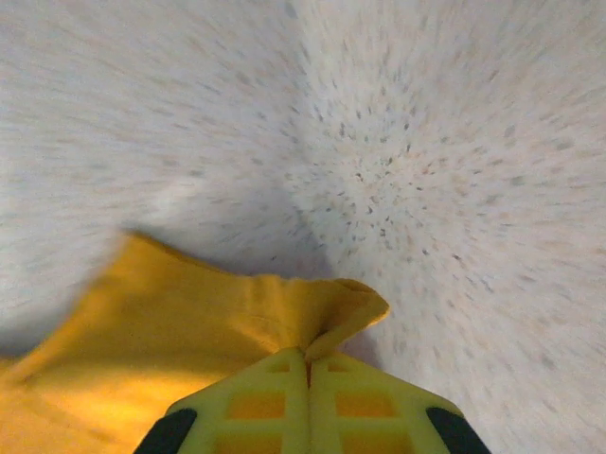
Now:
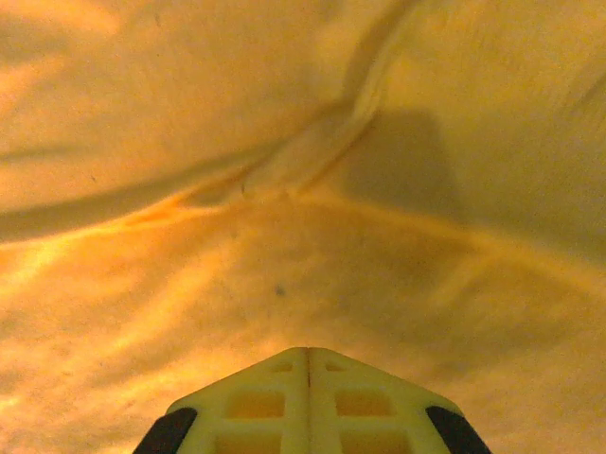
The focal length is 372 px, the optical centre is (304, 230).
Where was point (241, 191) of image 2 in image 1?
out of view
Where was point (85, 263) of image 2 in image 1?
out of view
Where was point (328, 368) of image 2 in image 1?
on the gripper
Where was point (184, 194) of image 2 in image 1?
out of view
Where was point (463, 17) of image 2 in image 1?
out of view
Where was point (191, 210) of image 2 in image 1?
out of view
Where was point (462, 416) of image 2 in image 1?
on the gripper
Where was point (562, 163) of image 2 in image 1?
out of view
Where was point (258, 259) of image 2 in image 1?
out of view
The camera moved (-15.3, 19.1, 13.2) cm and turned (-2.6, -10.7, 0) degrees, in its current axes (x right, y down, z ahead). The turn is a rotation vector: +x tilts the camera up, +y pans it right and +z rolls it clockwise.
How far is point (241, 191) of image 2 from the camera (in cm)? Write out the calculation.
Match in image 1: out of view, so can't triangulate
Depth by eye: about 10.8 cm
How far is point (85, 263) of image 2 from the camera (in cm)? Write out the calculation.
Match in image 1: out of view, so can't triangulate
Depth by eye: about 12.9 cm
